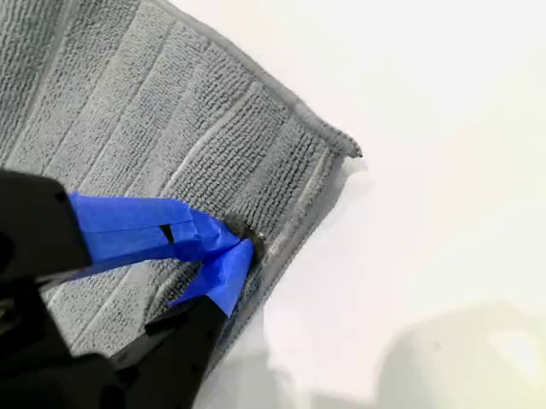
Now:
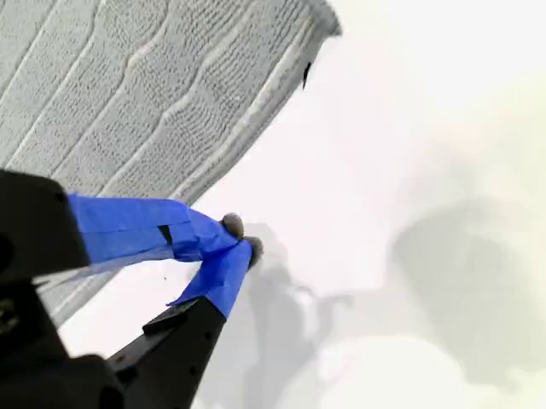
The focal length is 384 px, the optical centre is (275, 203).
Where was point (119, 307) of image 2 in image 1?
out of view
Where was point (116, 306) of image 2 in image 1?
out of view
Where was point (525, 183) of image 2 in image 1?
out of view
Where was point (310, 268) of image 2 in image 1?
out of view
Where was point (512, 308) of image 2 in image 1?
out of view
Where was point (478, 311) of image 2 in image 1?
out of view
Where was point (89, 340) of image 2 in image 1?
out of view
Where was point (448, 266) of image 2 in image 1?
out of view
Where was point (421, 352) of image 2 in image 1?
out of view
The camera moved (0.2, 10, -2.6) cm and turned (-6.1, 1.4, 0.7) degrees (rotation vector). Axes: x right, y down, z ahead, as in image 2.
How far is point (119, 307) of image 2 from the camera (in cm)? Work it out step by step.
Match in image 1: out of view, so can't triangulate
Depth by eye ~ 17.9 cm
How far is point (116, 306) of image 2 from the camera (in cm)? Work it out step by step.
Match in image 1: out of view, so can't triangulate
Depth by eye ~ 18.0 cm
